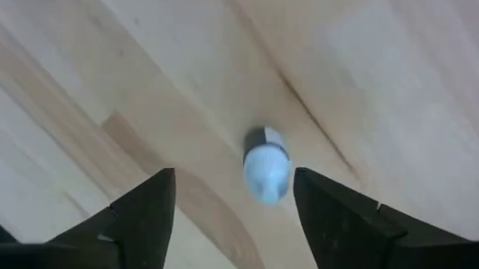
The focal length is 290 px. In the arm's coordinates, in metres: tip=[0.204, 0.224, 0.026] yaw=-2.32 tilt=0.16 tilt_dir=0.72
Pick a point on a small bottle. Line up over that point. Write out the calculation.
Small bottle: pixel (266, 158)
Going straight down, the gripper lands at: (245, 165)
Error right in the picture ≈ 0.008 m
Error up in the picture ≈ 0.005 m
Picture right, in the arm's axes = (cos(yaw), sin(yaw)) = (cos(-2.32), sin(-2.32)) = (-0.681, -0.732)
Picture up, in the arm's axes = (-sin(yaw), cos(yaw)) = (0.732, -0.681)
Move = error right × picture right + error up × picture up = 0.008 × (-0.681, -0.732) + 0.005 × (0.732, -0.681) = (-0.002, -0.009) m
Target = tip + move = (0.204, 0.224) + (-0.002, -0.009) = (0.202, 0.215) m
Distance to move = √((-0.002)² + (-0.009)²) = 0.009 m
Lined up already (within 0.02 m)? 0.009 < 0.02, so yes
